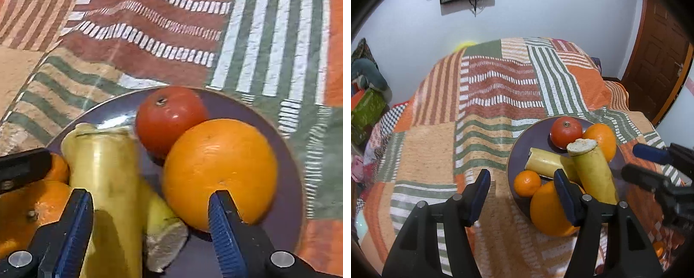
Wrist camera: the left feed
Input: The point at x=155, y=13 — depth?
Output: 0.317 m.
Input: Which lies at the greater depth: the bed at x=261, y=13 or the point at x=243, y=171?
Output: The bed at x=261, y=13.
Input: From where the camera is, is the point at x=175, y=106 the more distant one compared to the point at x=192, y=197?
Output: Yes.
